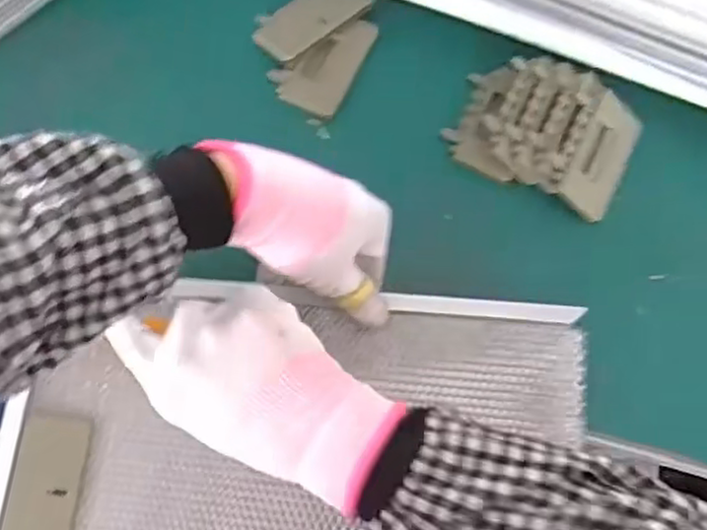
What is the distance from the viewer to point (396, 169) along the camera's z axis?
0.54 meters

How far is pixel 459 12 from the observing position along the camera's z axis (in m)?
0.52

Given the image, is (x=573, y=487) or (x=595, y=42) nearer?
(x=573, y=487)

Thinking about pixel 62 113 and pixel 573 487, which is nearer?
pixel 573 487

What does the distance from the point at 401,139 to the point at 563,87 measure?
118mm

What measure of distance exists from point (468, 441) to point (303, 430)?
8.0cm

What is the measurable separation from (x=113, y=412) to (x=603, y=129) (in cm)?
38.0

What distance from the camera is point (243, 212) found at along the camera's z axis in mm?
320

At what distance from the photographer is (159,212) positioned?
0.927ft

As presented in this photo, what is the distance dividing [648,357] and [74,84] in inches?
19.73

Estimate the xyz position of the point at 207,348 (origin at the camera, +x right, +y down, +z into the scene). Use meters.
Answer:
(-0.074, 0.042, 0.345)

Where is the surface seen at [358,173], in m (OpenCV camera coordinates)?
(0.003, -0.071, 0.537)

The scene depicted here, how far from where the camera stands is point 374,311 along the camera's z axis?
42.2cm

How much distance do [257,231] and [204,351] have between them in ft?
0.22

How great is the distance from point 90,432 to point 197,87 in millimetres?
268

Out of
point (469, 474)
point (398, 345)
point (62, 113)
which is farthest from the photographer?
point (62, 113)

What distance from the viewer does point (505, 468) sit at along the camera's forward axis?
321 millimetres

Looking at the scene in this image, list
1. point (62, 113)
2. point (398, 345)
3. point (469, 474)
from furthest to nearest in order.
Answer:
1. point (62, 113)
2. point (398, 345)
3. point (469, 474)

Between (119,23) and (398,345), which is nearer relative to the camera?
(398,345)

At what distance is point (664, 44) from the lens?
507 millimetres

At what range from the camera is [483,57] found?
0.53m

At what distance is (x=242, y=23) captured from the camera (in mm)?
531

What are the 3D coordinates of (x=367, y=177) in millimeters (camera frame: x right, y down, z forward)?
(10, -68, 538)
